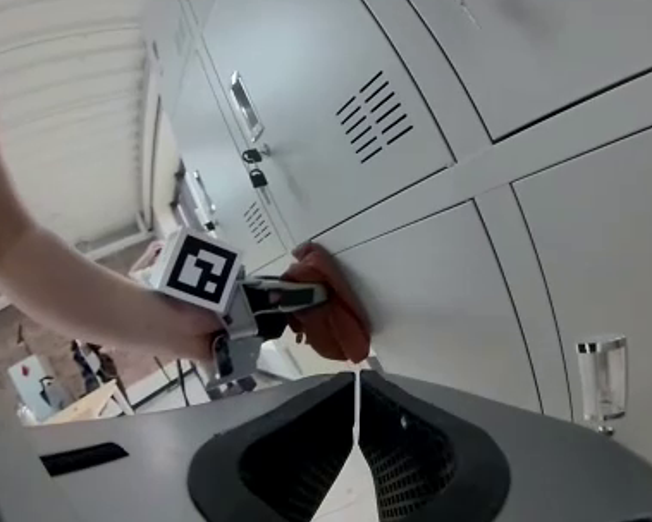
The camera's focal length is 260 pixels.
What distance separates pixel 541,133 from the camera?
Approx. 12.4 cm.

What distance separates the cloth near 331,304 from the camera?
Approx. 31.5 cm.

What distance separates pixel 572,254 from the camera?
Approx. 13.6 cm.

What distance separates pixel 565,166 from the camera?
Approx. 12.1 cm.

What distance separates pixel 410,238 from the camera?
Approx. 23.3 cm.

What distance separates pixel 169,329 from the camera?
Approx. 22.3 cm.

